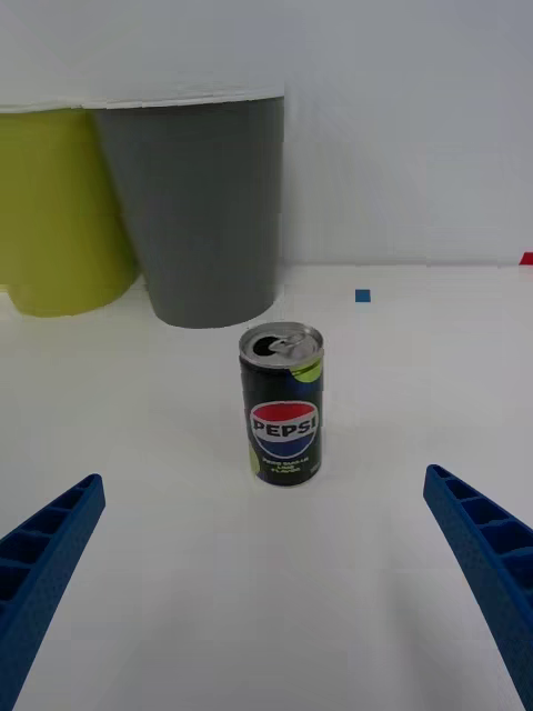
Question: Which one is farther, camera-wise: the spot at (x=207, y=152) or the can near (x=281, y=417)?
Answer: the spot at (x=207, y=152)

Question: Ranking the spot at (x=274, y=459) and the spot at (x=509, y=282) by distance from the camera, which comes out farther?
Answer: the spot at (x=509, y=282)

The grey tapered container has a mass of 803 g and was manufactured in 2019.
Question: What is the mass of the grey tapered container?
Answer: The grey tapered container has a mass of 803 g.

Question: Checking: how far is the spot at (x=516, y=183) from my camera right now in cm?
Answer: 55.1 cm

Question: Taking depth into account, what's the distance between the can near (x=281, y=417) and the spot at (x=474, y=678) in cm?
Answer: 15.6 cm

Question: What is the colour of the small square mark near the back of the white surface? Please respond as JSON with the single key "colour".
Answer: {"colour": "blue"}

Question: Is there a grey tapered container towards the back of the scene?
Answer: Yes, there is.

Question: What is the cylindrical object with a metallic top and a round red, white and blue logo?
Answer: It is an opened Pepsi can.

